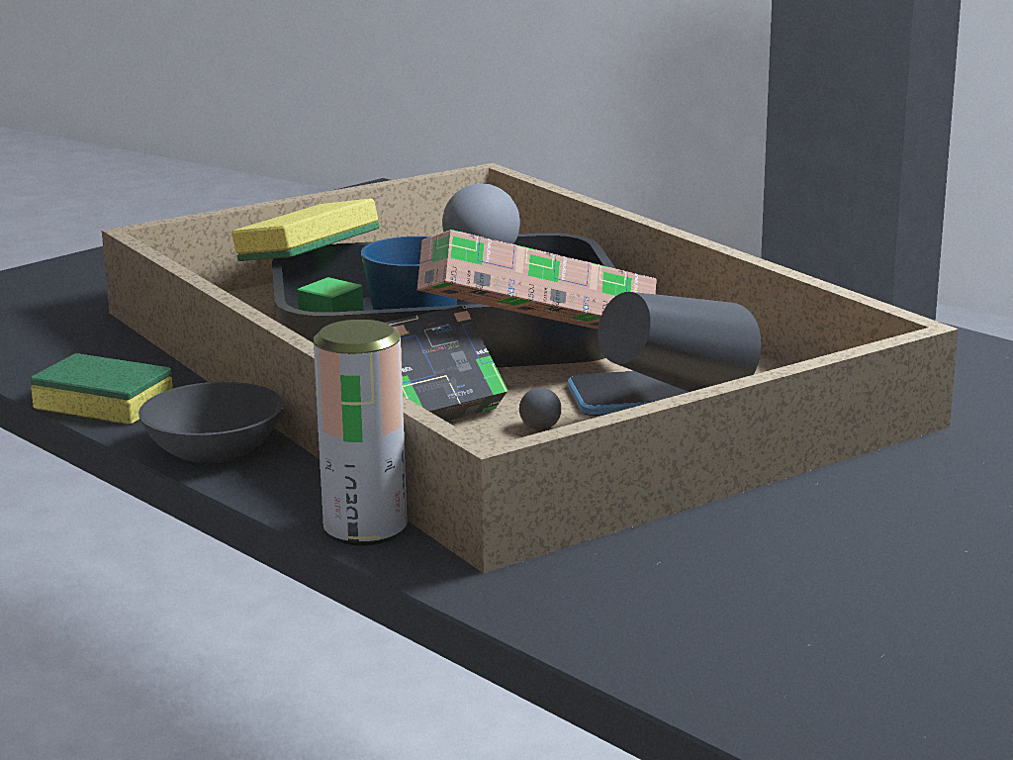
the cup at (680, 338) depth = 4.0 ft
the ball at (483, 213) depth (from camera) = 4.8 ft
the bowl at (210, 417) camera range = 4.2 ft
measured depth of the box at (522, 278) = 4.2 ft
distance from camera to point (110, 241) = 4.9 ft
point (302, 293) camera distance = 4.7 ft
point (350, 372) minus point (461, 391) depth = -0.7 ft
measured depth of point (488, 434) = 4.1 ft
